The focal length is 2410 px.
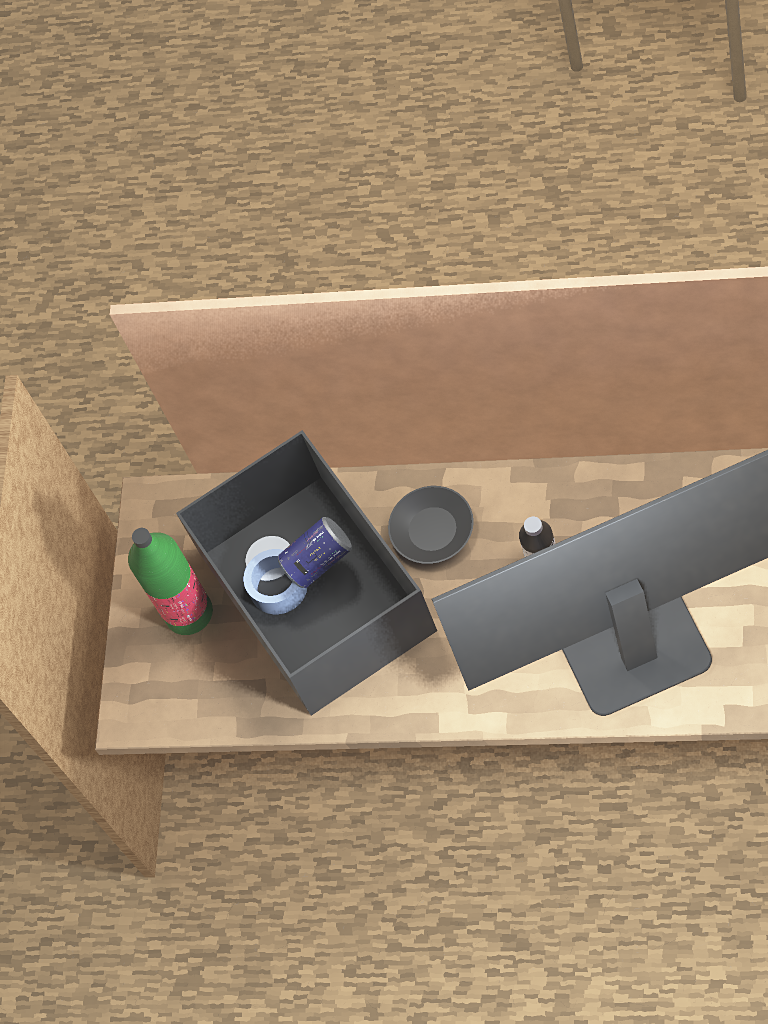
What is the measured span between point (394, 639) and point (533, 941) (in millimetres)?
827

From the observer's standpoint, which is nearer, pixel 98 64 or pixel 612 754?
pixel 612 754

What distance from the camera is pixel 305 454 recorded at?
4212 mm

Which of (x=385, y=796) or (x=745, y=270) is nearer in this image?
(x=745, y=270)

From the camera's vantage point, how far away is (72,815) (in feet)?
15.930

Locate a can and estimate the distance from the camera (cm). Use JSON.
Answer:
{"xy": [314, 552], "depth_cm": 408.1}

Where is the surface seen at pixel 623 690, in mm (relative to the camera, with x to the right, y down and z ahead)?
(398, 296, 4009)

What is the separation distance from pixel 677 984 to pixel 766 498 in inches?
46.00

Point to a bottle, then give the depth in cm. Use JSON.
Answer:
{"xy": [169, 582], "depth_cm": 403.2}

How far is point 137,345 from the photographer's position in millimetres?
4474

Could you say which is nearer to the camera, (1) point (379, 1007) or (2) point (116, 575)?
(2) point (116, 575)

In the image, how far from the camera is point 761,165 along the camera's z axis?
5.237m

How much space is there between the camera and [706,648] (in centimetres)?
401.5

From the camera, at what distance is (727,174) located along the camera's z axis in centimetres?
524.3

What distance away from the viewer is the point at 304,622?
4.180m

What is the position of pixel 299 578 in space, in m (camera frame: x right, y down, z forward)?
(-0.143, 0.113, 4.096)

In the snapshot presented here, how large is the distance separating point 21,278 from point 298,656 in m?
1.665

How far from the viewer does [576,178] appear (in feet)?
17.420

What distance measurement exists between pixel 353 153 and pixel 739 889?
1.917 metres
